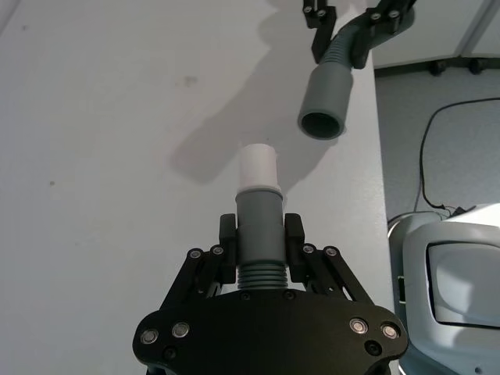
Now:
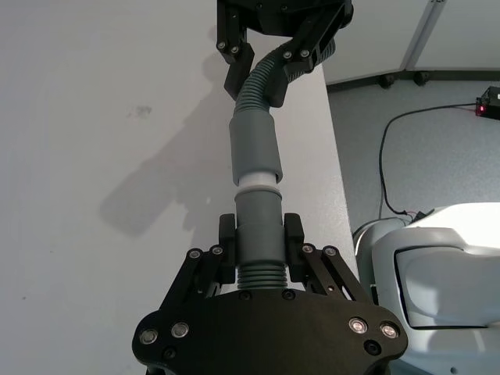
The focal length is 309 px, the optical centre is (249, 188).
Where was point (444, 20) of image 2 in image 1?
out of view
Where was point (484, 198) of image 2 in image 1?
out of view
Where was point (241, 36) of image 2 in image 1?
moved
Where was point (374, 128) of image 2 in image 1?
[418, 117]
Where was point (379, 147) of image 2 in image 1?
[422, 137]
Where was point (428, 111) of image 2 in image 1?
[481, 102]
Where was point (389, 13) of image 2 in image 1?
out of view
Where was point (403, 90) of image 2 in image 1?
[455, 78]
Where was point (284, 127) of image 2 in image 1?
hidden
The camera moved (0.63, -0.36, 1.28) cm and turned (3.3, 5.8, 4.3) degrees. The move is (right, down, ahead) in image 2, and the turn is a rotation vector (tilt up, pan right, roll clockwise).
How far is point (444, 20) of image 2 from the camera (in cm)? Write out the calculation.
In image 1: out of view, so can't triangulate
Depth: about 103.5 cm
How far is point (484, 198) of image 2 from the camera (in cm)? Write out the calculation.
In image 1: out of view, so can't triangulate
Depth: about 104.4 cm
